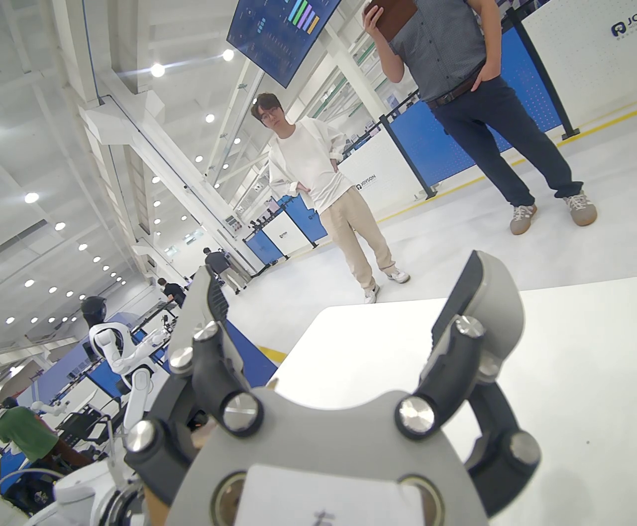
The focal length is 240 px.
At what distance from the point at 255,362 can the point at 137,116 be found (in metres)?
4.188

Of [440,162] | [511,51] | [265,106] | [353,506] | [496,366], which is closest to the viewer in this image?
[353,506]

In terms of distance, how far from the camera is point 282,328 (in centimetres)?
258.0

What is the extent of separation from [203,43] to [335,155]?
356.2 cm

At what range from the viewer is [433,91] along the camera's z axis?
1293 mm

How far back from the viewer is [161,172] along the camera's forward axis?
381.5 cm

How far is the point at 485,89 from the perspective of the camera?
1176 millimetres

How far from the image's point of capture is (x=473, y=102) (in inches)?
48.68

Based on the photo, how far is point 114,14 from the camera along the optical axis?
248.8cm

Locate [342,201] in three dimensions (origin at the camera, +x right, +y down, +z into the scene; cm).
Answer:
(13.6, -35.2, 182.1)

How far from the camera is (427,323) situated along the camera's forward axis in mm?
549

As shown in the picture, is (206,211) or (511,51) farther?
(206,211)

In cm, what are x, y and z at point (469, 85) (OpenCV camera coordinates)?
(74.1, -83.5, 120.2)

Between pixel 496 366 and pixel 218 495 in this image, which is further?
pixel 496 366

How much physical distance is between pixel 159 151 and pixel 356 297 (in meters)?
3.989

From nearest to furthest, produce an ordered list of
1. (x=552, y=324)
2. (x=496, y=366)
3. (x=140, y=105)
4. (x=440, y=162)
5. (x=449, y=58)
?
1. (x=496, y=366)
2. (x=552, y=324)
3. (x=449, y=58)
4. (x=440, y=162)
5. (x=140, y=105)

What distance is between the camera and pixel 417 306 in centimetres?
61.6

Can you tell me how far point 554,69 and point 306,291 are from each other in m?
3.188

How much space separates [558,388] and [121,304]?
8163mm

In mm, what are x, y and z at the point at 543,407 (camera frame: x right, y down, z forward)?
(287, 212, 291)

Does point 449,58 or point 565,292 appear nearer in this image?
point 565,292

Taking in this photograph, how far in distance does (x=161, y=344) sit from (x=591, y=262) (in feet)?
9.229

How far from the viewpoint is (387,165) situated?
126.12 inches
